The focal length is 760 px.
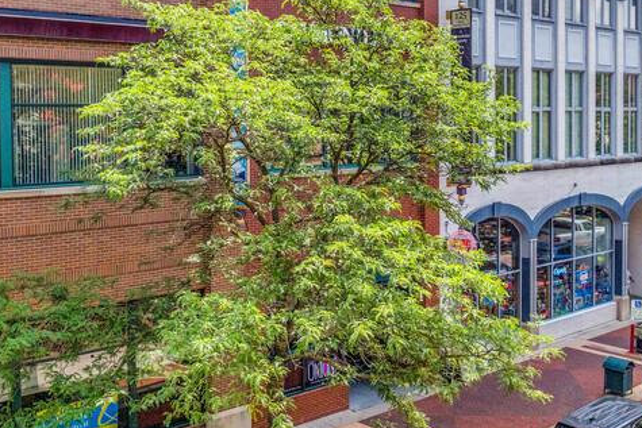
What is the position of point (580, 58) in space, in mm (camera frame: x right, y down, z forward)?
(8768, -5261, 25611)

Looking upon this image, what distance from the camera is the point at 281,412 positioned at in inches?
397

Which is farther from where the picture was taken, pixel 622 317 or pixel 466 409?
pixel 622 317

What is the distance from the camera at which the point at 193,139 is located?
10543 millimetres

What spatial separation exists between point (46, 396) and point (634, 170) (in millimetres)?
21894

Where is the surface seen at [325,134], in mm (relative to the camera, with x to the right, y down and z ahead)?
(59, -1183, 11223)

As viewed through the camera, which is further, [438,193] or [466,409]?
[466,409]

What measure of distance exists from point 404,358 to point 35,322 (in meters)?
5.60

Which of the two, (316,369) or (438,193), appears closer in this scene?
(438,193)

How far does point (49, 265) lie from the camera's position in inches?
558

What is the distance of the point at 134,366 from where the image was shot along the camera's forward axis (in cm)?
1163

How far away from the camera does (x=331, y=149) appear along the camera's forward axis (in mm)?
12327

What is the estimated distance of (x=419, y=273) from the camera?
982cm

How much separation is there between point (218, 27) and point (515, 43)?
14555 mm

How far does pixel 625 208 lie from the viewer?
27.7m

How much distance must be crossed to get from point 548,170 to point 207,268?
15024mm

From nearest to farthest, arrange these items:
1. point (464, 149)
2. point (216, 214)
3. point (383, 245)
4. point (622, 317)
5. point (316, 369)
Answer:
1. point (383, 245)
2. point (464, 149)
3. point (216, 214)
4. point (316, 369)
5. point (622, 317)

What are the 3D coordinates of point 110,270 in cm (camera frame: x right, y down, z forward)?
(-411, 109, 1495)

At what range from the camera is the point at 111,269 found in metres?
15.0

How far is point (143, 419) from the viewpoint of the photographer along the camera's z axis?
51.9ft

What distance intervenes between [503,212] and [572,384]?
512cm

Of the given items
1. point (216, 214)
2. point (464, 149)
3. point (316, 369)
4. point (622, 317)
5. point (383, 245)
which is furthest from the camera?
point (622, 317)

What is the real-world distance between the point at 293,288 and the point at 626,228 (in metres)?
21.5
